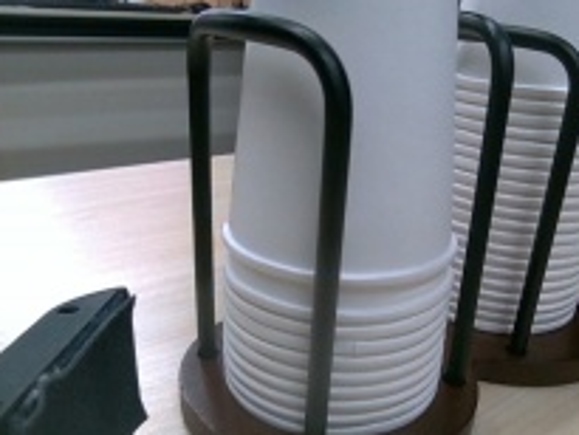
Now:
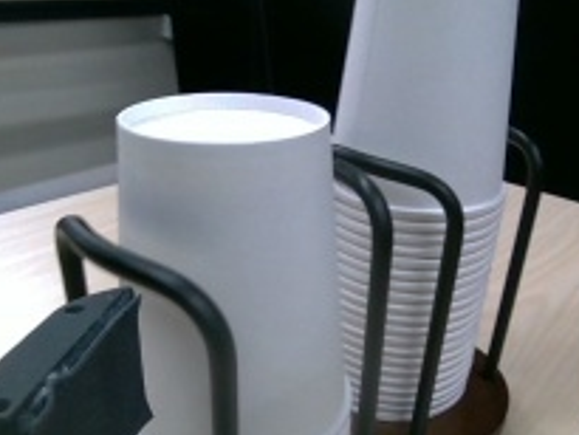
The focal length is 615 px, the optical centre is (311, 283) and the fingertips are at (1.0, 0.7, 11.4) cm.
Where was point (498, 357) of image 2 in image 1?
out of view
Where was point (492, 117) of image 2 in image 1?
out of view
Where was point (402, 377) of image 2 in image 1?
[506, 279]
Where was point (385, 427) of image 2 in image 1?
[483, 336]
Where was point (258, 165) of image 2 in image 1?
out of view
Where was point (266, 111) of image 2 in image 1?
out of view
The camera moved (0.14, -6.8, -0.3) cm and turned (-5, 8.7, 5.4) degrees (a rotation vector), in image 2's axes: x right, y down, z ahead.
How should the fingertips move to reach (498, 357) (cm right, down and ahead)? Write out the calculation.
In image 1: out of view, so can't triangulate
Estimated depth ≈ 29.2 cm
Right of the camera = (x - centre x) * depth / focal length = (498 - 311) * 29.2 / 615 = 8.9 cm
Down from the camera = (y - centre y) * depth / focal length = (357 - 283) * 29.2 / 615 = 3.5 cm
From the fingertips = (right, down, depth) - fingertips = (8.9, 3.5, 29.2) - (1.0, 0.7, 11.4) = (7.9, 2.8, 17.8) cm
Between the fingers? no
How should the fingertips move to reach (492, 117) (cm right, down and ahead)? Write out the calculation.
In image 1: out of view, so can't triangulate
Estimated depth ≈ 21.8 cm
Right of the camera = (x - centre x) * depth / focal length = (492 - 311) * 21.8 / 615 = 6.4 cm
Down from the camera = (y - centre y) * depth / focal length = (117 - 283) * 21.8 / 615 = -5.9 cm
From the fingertips = (right, down, depth) - fingertips = (6.4, -5.9, 21.8) - (1.0, 0.7, 11.4) = (5.4, -6.6, 10.4) cm
Between the fingers? no
